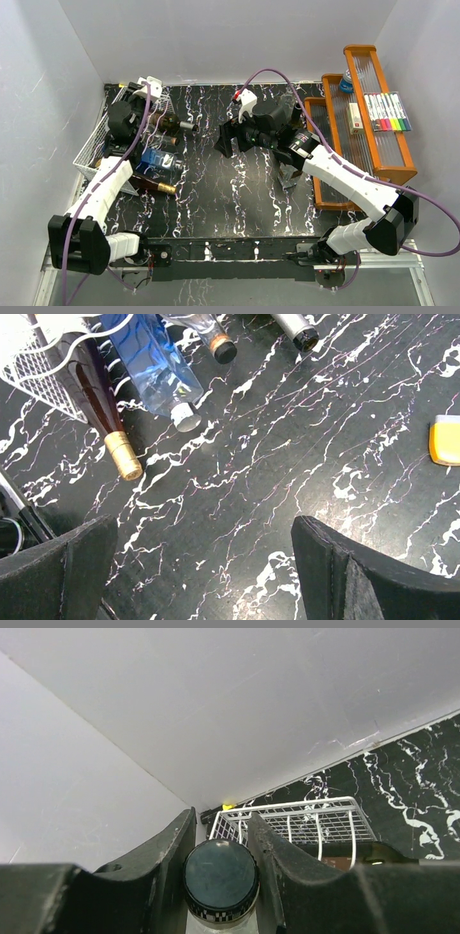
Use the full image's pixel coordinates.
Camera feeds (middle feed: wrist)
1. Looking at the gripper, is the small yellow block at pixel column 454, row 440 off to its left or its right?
right
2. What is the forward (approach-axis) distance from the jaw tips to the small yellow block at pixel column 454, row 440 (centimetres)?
about 17.1 centimetres
